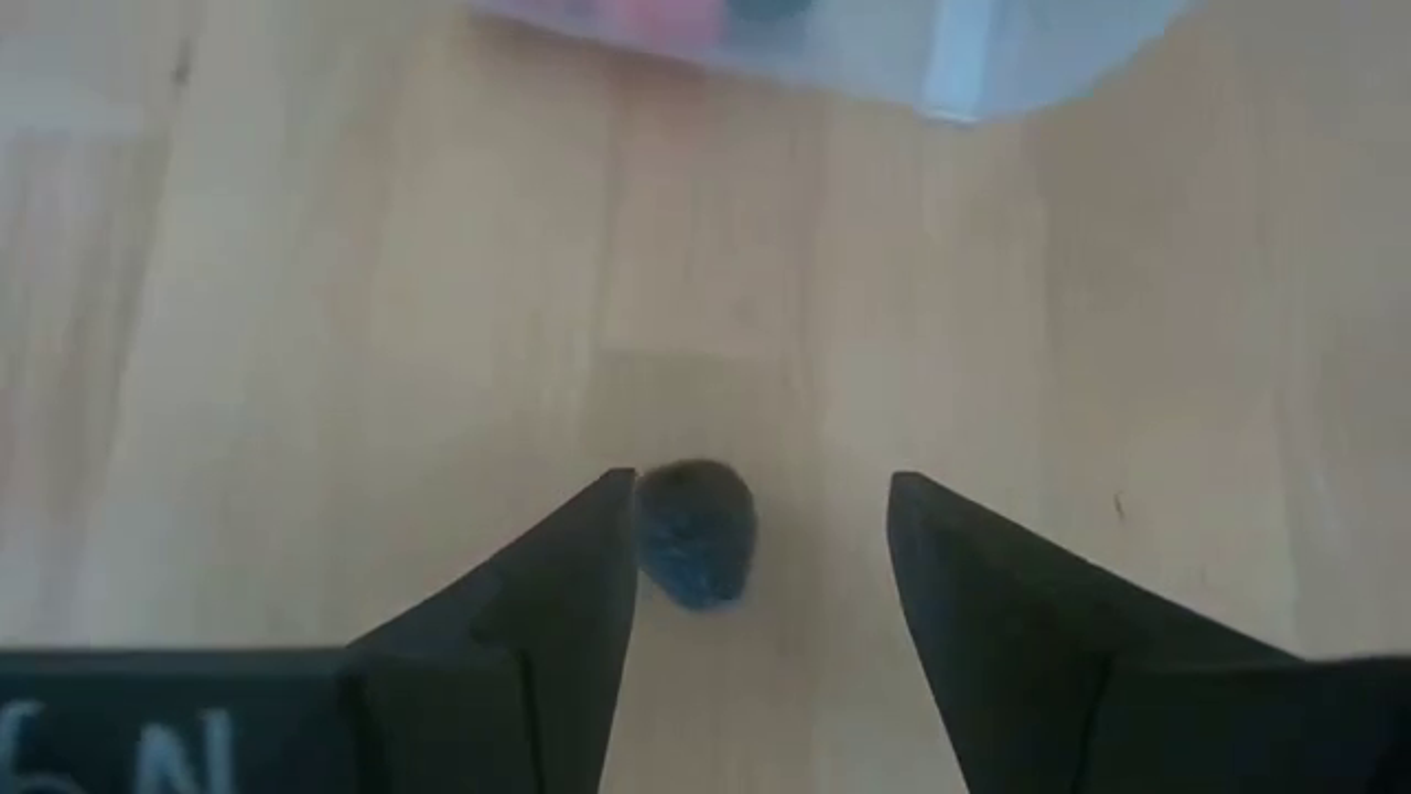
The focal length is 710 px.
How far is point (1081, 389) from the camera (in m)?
0.154
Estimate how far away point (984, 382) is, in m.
0.154
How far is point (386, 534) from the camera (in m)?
0.145
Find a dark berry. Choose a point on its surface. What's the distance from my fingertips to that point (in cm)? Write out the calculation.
Where the fingertips would meet: at (776, 520), depth ≈ 10.9 cm
Dark berry: at (695, 530), depth ≈ 13.4 cm
Forward = object depth - fingertip depth = 13.4 - 10.9 = 2.5 cm
Right of the fingertips ≈ -1.3 cm
Down from the fingertips ≈ 0.6 cm
Total distance = sqrt(forward^2 + right^2 + down^2) = sqrt(2.5^2 + (-1.3)^2 + 0.6^2) = 2.9 cm
